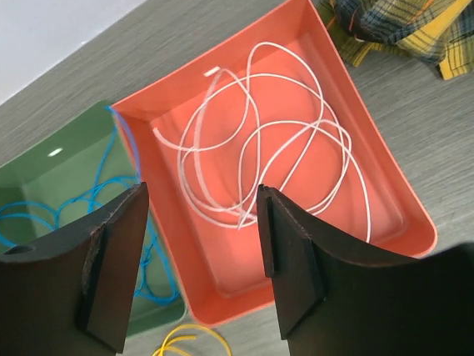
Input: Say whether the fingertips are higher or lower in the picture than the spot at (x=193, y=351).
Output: higher
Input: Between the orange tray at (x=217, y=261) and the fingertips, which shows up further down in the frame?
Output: the orange tray at (x=217, y=261)
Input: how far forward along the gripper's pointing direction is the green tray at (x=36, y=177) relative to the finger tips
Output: about 5.6 inches
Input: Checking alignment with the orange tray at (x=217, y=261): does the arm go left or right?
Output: right
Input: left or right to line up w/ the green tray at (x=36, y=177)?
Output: left
